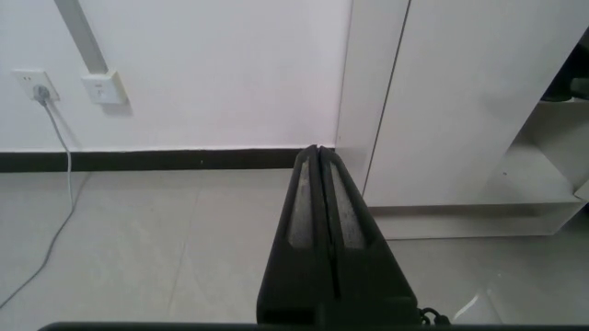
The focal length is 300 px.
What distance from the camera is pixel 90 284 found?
67.6 centimetres

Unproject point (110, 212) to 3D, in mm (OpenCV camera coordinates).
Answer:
(-482, 119, 806)

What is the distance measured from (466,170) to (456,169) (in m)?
0.02

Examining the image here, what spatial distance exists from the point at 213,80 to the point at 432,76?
507mm

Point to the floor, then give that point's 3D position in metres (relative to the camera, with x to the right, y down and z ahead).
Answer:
[184, 239], at (-0.267, 0.178, 0.758)

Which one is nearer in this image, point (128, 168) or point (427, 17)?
point (427, 17)

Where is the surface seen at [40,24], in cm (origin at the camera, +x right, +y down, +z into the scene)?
(-54.1, -31.4, 65.0)

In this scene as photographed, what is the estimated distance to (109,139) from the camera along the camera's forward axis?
2.752 ft

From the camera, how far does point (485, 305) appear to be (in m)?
0.67

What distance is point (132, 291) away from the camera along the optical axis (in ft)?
2.19

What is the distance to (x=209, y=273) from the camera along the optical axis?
700mm

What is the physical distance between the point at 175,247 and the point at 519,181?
0.86 metres

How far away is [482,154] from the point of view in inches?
22.70

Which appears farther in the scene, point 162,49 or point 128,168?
point 128,168

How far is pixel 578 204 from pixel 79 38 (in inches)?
47.61

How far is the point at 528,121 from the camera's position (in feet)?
2.64

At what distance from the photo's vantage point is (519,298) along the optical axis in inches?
26.94

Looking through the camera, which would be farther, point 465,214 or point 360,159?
point 465,214
